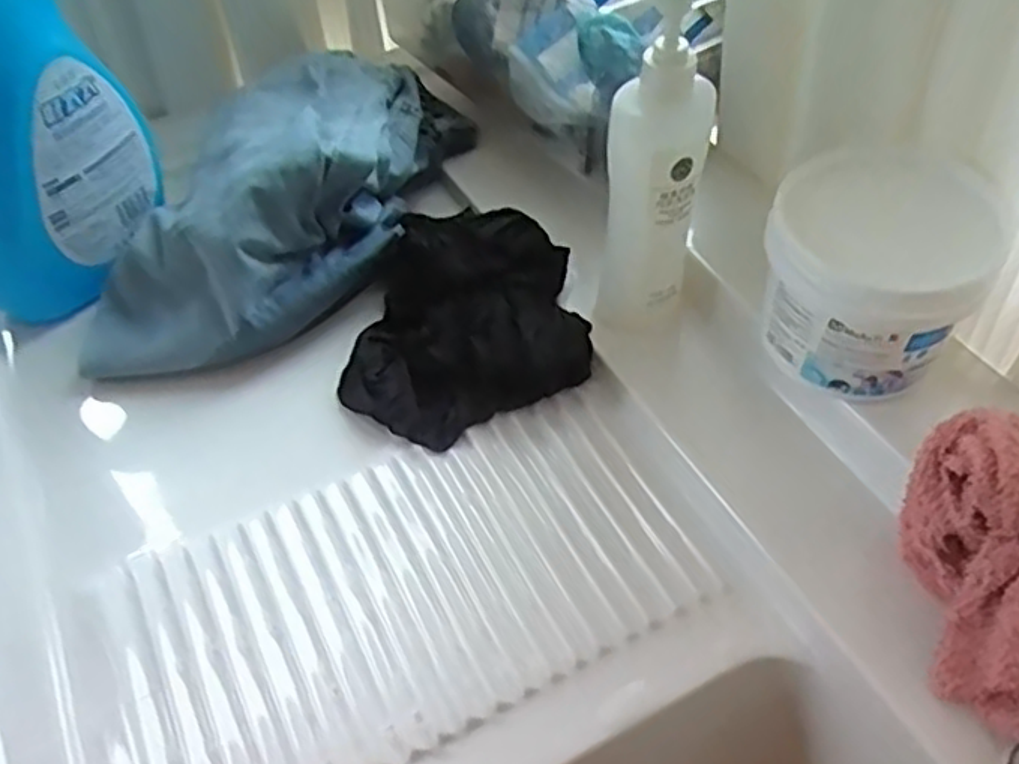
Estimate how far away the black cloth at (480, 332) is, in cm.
62.0
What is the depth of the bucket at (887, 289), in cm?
50.8
